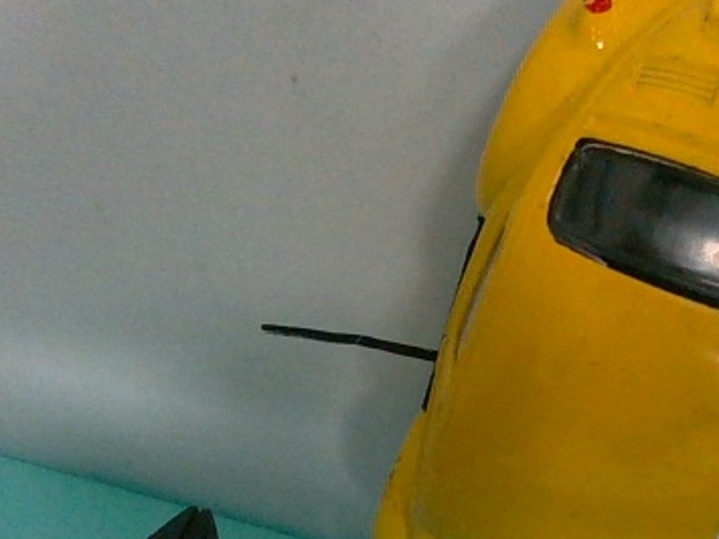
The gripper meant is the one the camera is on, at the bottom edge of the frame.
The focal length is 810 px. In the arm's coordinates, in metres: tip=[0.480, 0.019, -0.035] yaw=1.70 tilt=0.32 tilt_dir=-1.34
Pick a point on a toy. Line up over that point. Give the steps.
Toy: pixel (693, 189)
Where the gripper would land: (527, 514)
Error right in the picture ≈ 0.013 m
Error up in the picture ≈ 0.045 m
Picture right, in the arm's axes = (cos(yaw), sin(yaw)) = (cos(1.70), sin(1.70)) = (-0.129, 0.992)
Picture up, in the arm's axes = (-sin(yaw), cos(yaw)) = (-0.992, -0.129)
Move = error right · picture right + error up · picture up = 0.013 · (-0.129, 0.992) + 0.045 · (-0.992, -0.129) = (-0.046, 0.007) m
Target = tip + move = (0.480, 0.019) + (-0.046, 0.007) = (0.434, 0.026) m
Length of the move = √((-0.046)² + 0.007²) = 0.047 m
Lined up before the move (within 0.02 m)? 0.047 ≥ 0.02, so no
